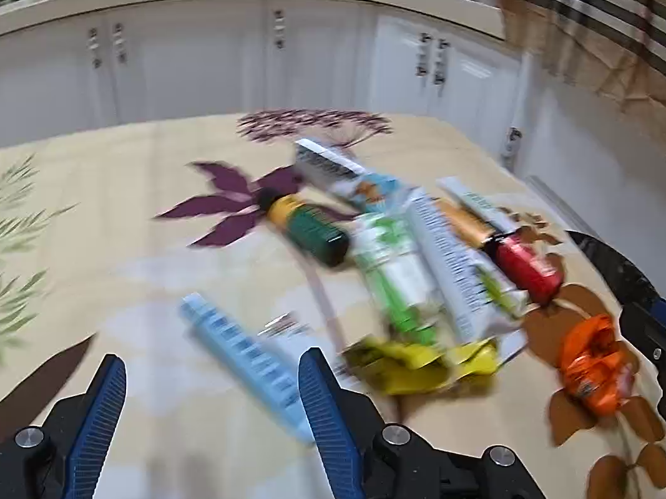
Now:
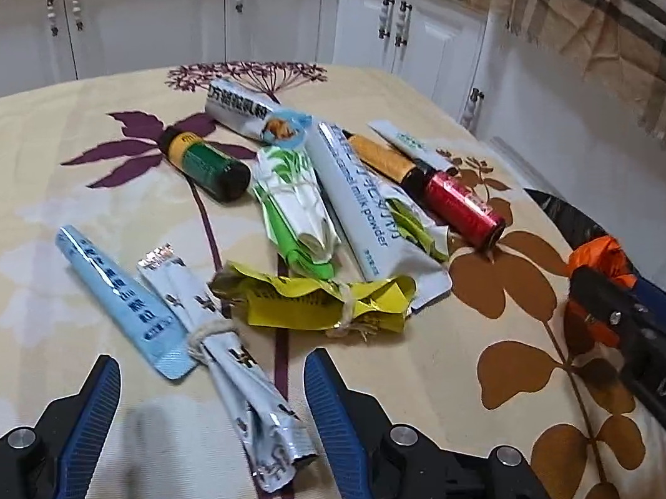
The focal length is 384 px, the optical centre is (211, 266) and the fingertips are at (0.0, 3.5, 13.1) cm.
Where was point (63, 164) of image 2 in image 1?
[157, 218]
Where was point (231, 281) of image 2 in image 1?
[360, 352]
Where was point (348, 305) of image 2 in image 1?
[452, 369]
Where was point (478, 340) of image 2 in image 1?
[546, 387]
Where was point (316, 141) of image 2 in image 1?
[413, 210]
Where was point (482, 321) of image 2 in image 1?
[549, 370]
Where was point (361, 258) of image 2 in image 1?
[457, 322]
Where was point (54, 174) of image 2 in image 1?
[149, 229]
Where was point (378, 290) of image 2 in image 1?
[474, 353]
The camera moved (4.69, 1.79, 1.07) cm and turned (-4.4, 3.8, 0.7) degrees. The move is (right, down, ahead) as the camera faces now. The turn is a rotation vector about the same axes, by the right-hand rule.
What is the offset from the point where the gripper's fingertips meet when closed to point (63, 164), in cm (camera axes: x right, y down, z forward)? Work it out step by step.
In image 1: (157, 218)
Lens distortion: too large to triangulate
Estimated depth ≈ 24.6 cm
Right of the camera ≈ -10.3 cm
Down from the camera ≈ -7.1 cm
From the fingertips = (right, down, depth) − fingertips = (-10.3, -7.1, 24.6) − (0.0, 3.5, 13.1) = (-10.3, -10.6, 11.5) cm
If I closed now, would that point be between the fingertips? no
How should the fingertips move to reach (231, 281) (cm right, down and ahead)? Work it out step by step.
In image 1: (360, 352)
Lens distortion: too large to triangulate
Estimated depth ≈ 13.9 cm
Right of the camera = (x − centre x) × depth / focal length = (231 − 211) × 13.9 / 384 = 0.7 cm
Down from the camera = (y − centre y) × depth / focal length = (281 − 266) × 13.9 / 384 = 0.5 cm
From the fingertips = (right, down, depth) − fingertips = (0.7, 0.5, 13.9) − (0.0, 3.5, 13.1) = (0.7, -3.0, 0.8) cm
If I closed now, would that point be between the fingertips? no
